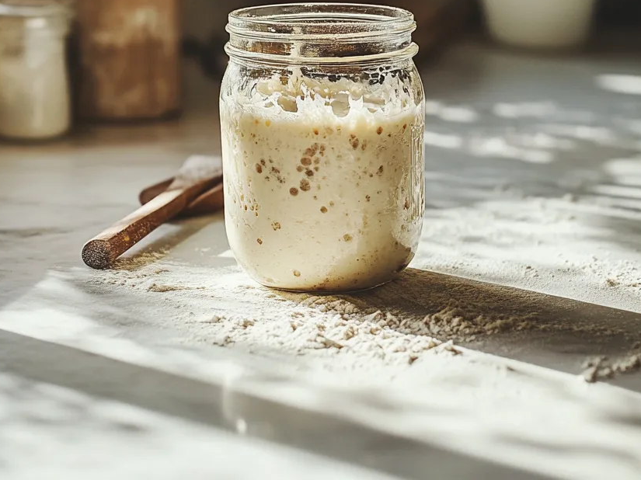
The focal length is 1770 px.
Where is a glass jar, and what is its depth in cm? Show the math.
Position in the image: (323, 145)
Endpoints: (318, 5), (325, 290)
Size in pixels = √((325 - 318)² + (290 - 5)²) = 285 px
Physical size ≈ 14.5 cm
Depth = focal length × physical size / size in pixels = 1770 × 14.5 / 285 = 90.1 cm
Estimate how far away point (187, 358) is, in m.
0.851
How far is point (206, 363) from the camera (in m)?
0.848
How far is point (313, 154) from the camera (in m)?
0.881
